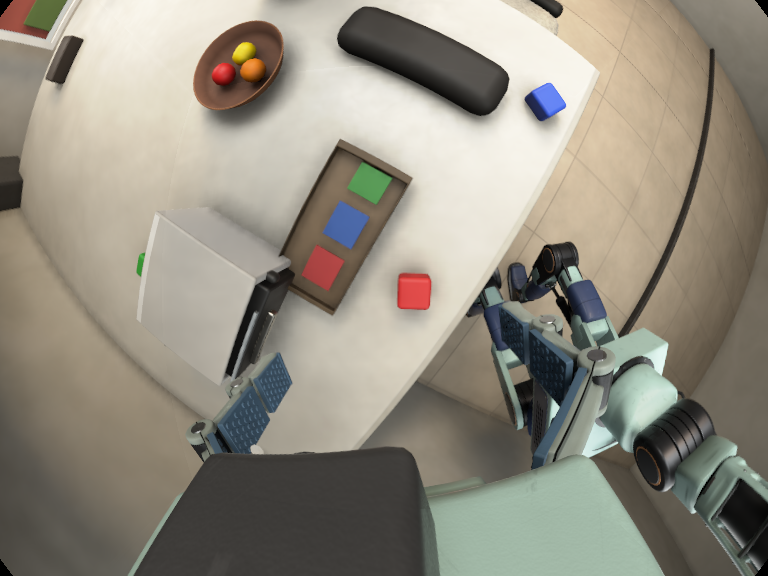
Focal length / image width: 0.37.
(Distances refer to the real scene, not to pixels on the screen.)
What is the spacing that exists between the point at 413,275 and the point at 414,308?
49 millimetres

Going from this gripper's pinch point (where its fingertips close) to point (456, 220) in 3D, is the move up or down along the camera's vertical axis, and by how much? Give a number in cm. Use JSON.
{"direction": "up", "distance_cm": 14.1}

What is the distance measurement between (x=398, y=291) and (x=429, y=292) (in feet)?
0.150

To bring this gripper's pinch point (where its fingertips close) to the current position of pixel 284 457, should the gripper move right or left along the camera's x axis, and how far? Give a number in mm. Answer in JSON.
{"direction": "left", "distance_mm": 16}

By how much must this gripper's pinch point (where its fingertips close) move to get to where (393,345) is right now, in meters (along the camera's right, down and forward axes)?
(0.013, 0.062, 0.312)

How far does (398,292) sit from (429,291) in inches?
1.79

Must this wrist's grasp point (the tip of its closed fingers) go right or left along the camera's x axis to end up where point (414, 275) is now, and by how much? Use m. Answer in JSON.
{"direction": "right", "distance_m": 0.042}

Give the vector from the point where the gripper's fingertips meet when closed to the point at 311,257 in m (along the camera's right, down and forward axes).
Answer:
(-0.113, -0.083, 0.251)

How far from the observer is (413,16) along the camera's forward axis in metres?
0.322

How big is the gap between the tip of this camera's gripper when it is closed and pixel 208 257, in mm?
279

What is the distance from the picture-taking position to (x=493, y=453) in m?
1.105

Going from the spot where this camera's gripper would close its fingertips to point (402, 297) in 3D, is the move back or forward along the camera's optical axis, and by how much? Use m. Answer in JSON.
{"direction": "forward", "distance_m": 0.246}

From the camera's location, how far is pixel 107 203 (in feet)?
1.441

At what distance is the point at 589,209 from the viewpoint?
109.4cm

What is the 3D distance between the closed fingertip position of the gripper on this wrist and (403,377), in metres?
0.354

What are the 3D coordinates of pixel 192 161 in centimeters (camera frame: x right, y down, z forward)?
(-36.0, -23.8, 41.0)

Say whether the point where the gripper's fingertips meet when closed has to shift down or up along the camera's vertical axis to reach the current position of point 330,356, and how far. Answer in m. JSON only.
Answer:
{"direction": "down", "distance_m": 0.087}

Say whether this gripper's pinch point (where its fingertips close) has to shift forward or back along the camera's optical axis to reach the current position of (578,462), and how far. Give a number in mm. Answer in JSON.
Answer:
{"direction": "back", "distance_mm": 133}

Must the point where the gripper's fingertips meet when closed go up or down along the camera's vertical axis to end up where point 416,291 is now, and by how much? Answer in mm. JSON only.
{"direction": "up", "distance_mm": 32}

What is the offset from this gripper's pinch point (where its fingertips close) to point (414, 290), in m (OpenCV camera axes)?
(0.041, -0.033, 0.242)
